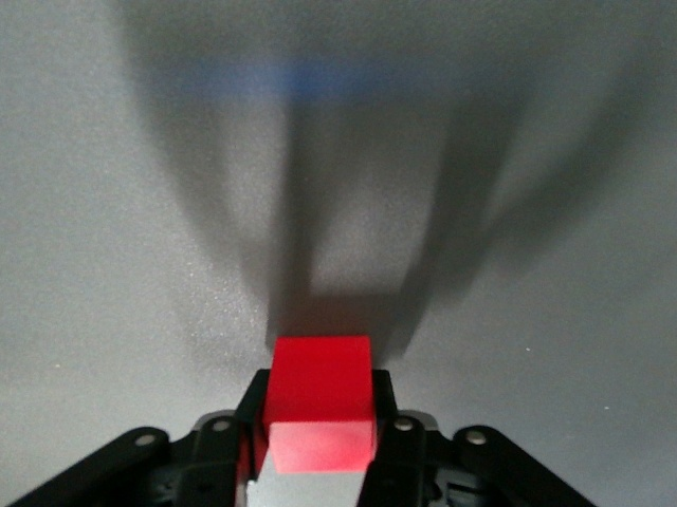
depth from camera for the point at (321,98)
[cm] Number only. 10
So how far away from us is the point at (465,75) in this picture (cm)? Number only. 10
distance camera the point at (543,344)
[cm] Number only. 16
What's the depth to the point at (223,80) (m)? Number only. 0.10
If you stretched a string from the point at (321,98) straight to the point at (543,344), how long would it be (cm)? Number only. 12
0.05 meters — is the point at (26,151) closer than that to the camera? No.
